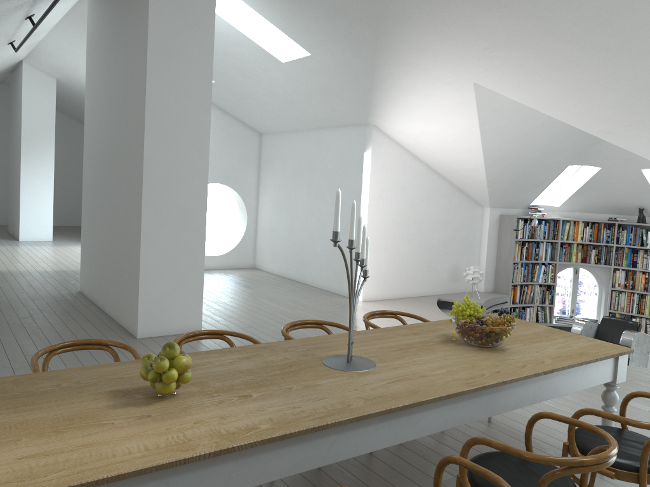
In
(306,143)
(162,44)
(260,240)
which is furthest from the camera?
(260,240)

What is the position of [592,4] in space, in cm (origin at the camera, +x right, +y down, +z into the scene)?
(201, -167, 422)

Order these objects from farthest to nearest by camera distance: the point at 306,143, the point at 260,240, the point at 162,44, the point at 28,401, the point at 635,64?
the point at 260,240
the point at 306,143
the point at 162,44
the point at 635,64
the point at 28,401

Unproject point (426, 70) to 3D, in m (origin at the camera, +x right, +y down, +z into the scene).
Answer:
(1.10, -1.70, 6.10)

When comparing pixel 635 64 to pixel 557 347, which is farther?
pixel 635 64

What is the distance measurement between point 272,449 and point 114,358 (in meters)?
1.53

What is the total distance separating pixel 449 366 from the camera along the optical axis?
2.85 metres

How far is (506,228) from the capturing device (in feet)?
31.9

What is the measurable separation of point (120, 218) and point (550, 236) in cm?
721

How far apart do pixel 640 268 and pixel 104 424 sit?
9780mm

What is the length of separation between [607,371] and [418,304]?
5122 millimetres

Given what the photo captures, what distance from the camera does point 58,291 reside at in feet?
25.7

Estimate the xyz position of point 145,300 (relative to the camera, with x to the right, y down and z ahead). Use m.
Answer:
(-1.85, 0.77, 5.81)

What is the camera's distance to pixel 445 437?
3870 mm

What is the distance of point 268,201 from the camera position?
34.9 ft

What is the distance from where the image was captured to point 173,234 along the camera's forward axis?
5.91 m

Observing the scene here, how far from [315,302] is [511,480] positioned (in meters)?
5.80

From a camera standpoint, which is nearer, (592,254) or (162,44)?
(162,44)

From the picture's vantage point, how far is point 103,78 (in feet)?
22.9

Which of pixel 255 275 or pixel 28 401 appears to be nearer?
pixel 28 401

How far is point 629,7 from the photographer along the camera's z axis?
411 cm

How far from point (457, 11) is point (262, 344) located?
11.5 ft

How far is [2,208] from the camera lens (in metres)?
16.4
